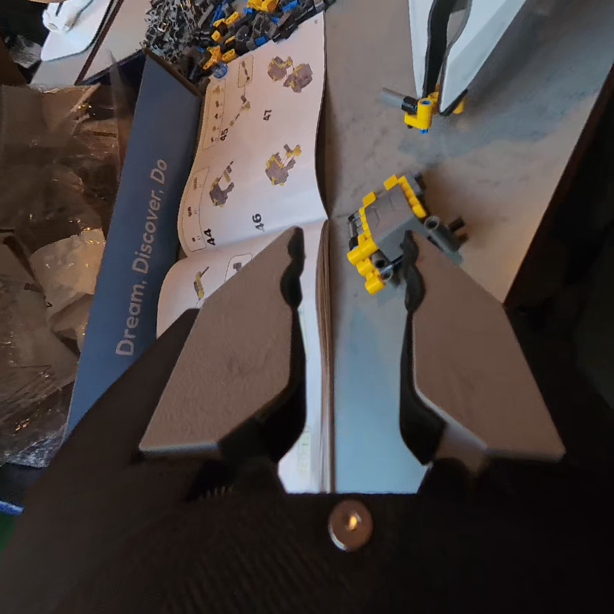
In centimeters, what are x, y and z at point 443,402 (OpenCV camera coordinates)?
(2.7, 1.8, 7.0)

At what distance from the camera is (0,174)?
0.26 m

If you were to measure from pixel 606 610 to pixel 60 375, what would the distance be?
12.00 inches

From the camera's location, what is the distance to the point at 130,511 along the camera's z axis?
0.205ft

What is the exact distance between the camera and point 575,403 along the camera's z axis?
6.6cm

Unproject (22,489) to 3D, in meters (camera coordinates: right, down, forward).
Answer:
(-0.161, 0.103, 0.255)

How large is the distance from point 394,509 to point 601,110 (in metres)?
0.22

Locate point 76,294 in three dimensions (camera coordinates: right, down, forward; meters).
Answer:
(-0.153, -0.012, 0.277)

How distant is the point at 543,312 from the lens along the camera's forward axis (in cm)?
28.0

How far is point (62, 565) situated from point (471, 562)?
54 millimetres

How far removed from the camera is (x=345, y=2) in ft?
0.84

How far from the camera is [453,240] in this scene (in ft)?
0.54

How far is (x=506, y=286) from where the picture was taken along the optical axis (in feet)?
0.54

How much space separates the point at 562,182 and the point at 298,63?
0.704ft

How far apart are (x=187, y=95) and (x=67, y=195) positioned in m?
0.13

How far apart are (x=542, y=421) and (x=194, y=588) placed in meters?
0.06

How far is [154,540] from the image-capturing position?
5.5cm

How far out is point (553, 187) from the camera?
6.17 inches
